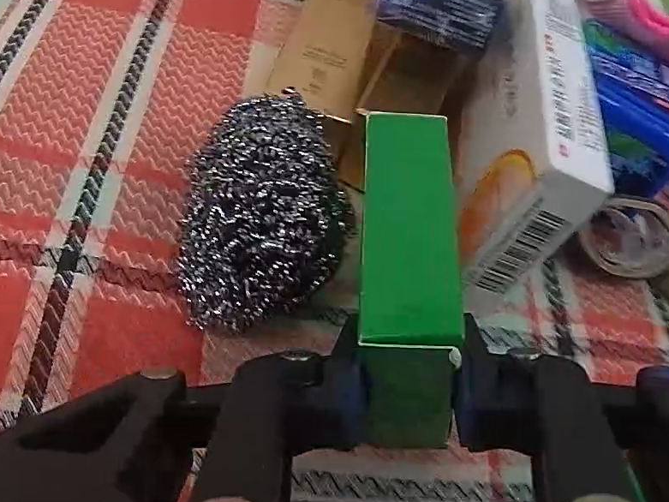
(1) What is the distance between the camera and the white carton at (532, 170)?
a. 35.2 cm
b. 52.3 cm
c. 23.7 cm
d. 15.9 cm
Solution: d
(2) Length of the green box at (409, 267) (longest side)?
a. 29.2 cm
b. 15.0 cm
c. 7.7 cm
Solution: c
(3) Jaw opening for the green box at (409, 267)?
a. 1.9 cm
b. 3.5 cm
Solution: a
